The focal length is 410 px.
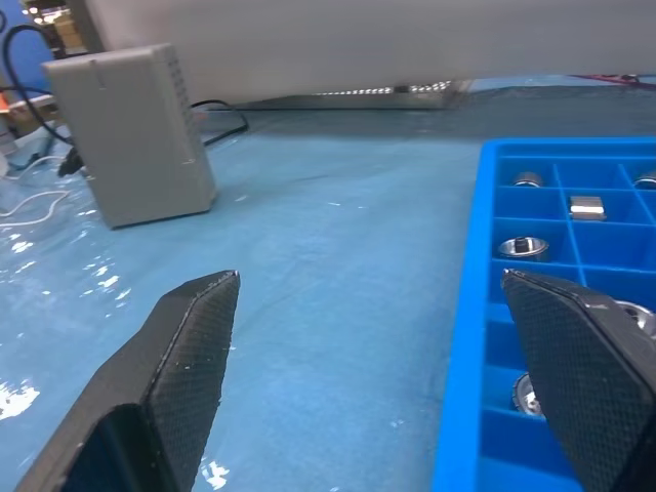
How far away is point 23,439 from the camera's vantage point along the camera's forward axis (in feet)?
0.77

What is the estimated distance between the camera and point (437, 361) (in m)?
0.24

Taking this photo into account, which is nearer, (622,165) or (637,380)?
(637,380)

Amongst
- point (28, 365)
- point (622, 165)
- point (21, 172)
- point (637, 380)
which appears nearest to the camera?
point (637, 380)

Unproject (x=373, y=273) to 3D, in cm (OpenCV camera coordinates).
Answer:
(3.3, 2.0, 32.4)

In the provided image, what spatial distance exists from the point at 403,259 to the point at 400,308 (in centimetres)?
5.9

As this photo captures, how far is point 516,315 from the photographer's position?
0.325 feet

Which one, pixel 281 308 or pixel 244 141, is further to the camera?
pixel 244 141

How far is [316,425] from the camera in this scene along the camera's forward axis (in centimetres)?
21.4

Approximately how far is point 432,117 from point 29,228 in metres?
0.60

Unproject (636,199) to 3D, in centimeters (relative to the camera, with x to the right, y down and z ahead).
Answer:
(22.5, -3.6, 29.9)

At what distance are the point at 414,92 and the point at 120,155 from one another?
1.677ft

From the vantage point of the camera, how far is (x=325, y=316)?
28.8cm

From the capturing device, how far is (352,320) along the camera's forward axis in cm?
28.1

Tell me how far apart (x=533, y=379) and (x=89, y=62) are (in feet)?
1.45

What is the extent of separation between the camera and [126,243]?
0.43 meters

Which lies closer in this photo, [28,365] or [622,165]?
[28,365]

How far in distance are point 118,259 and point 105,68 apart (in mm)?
183

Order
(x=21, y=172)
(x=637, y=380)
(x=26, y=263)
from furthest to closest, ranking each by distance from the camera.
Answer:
(x=21, y=172)
(x=26, y=263)
(x=637, y=380)

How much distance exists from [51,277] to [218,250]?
16.5cm

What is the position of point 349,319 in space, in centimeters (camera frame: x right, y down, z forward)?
(1.2, 5.0, 28.2)

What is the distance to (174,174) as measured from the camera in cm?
44.3

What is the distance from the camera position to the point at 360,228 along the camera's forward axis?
1.277ft
